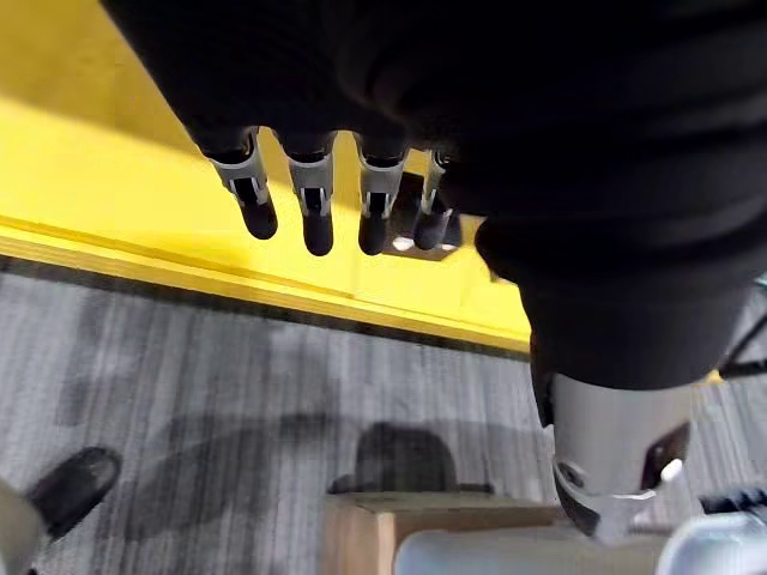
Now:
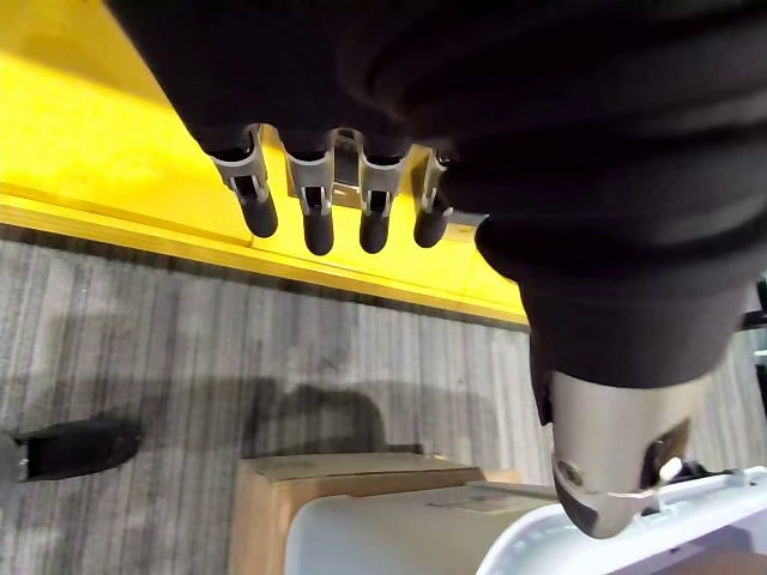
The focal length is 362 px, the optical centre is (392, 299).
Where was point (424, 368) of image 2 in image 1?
[489, 407]
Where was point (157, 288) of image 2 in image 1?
[253, 333]
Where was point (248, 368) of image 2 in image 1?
[329, 406]
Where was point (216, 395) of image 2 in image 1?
[302, 432]
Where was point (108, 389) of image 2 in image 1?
[214, 426]
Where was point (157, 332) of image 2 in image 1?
[254, 373]
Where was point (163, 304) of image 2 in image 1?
[258, 348]
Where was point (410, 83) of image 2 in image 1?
on the gripper
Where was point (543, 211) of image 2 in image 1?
on the gripper
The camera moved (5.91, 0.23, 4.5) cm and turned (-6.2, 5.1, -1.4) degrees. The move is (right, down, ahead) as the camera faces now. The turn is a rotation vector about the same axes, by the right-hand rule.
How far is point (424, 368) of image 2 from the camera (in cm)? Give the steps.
In image 1: (489, 407)
Lens distortion: small
With the camera's turn undone = (489, 407) rotated by (6.2, -5.1, 1.4) degrees = (451, 366)
Disparity in x = 451 - 424 = 27 px
Pixels from centre = 451 - 392 = 59 px
Depth = (focal length × move right - pixels from centre × move ahead) / disparity = (362 × 5.91 - 59 × 4.5) / 27 = (2139.42 - 265.5) / 27 = 1873.92 / 27 = 69.4 cm
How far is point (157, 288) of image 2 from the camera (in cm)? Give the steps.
In image 1: (253, 333)
Lens distortion: small
With the camera's turn undone = (253, 333) rotated by (6.2, -5.1, 1.4) degrees = (215, 290)
Disparity in x = 215 - 157 = 58 px
Pixels from centre = 215 - 392 = -177 px
Depth = (focal length × move right - pixels from centre × move ahead) / disparity = (362 × 5.91 - (-177) × 4.5) / 58 = (2139.42 - (-796.5)) / 58 = 2935.92 / 58 = 50.6 cm
